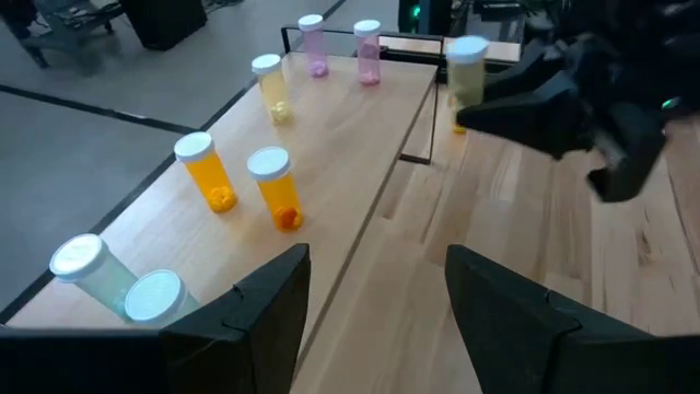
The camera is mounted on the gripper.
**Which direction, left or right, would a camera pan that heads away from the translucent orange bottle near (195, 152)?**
Right.

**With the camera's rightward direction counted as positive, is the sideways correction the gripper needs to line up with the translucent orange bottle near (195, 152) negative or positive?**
Negative.

